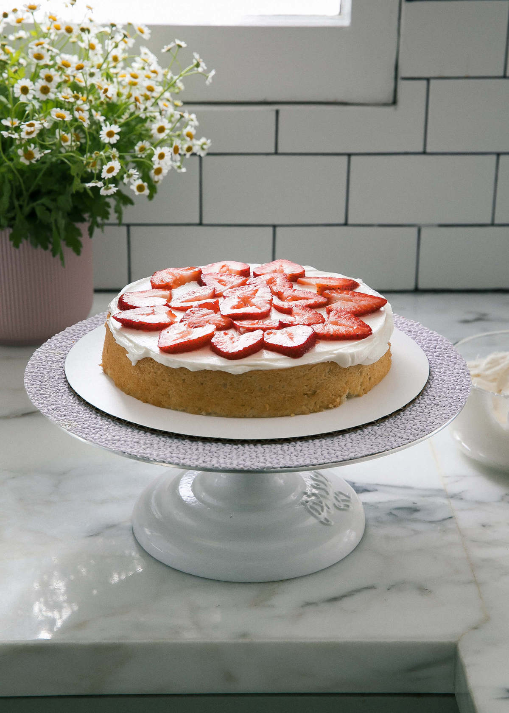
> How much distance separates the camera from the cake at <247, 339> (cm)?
74.8 centimeters from the camera.
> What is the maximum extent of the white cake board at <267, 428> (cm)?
Maybe 23.7 centimeters.
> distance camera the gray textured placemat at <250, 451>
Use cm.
68.9 centimeters, roughly.
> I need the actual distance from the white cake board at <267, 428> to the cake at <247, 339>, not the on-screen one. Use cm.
Straight line: 6.6 centimeters.
